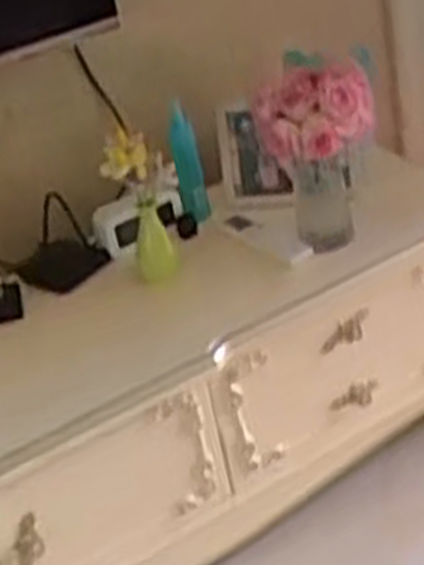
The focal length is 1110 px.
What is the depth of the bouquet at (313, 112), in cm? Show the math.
Opposite edges: (254, 126), (374, 96)
True size ≈ 18.4 cm
Apparent size = √((374 − 254)² + (126 − 96)²) = 124 px
Distance = focal length × true size / apparent size = 1110 × 18.4 / 124 = 164.7 cm
